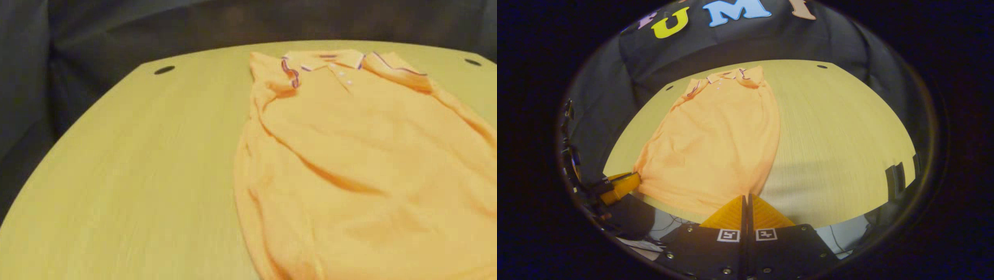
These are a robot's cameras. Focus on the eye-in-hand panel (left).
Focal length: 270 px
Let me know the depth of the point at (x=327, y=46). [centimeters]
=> 66.4 cm
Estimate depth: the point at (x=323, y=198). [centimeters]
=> 21.5 cm
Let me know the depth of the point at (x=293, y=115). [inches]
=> 13.5 in
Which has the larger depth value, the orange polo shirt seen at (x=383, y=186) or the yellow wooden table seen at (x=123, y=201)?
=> the yellow wooden table
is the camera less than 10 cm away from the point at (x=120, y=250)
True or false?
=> false
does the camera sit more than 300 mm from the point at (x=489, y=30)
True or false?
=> true
